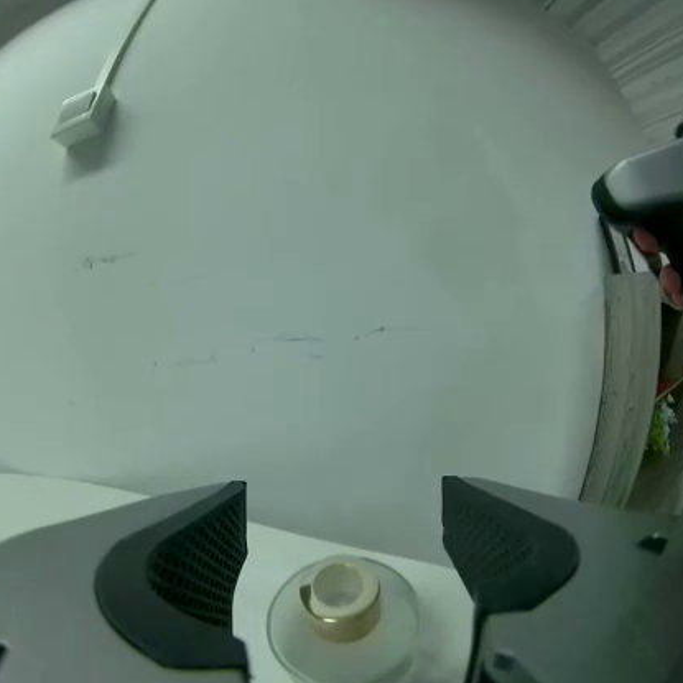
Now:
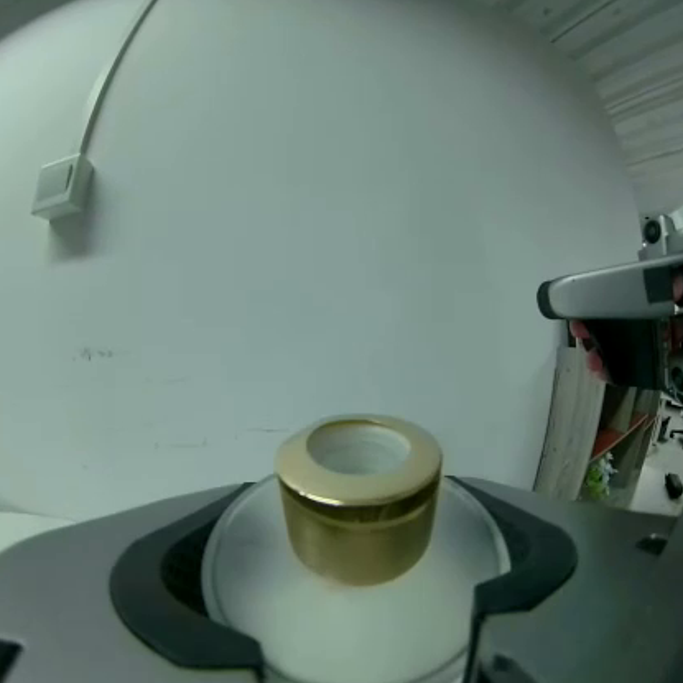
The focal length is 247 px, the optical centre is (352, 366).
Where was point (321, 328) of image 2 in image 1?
[355, 216]
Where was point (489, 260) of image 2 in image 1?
[523, 173]
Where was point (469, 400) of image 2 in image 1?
[525, 320]
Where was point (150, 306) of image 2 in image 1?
[161, 200]
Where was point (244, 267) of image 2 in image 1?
[267, 156]
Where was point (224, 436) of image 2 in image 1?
[237, 348]
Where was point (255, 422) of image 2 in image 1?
[277, 327]
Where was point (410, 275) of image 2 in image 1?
[447, 173]
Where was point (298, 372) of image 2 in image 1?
[330, 265]
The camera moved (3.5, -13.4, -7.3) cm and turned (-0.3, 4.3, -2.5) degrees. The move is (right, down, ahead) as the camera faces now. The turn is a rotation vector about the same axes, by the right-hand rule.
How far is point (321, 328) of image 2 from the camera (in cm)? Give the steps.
Same point in image 1: (355, 216)
Lens distortion: too large to triangulate
Depth by eye ≈ 35.7 cm
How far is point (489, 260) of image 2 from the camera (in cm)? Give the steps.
Same point in image 1: (523, 173)
Lens distortion: too large to triangulate
Depth by eye ≈ 42.2 cm
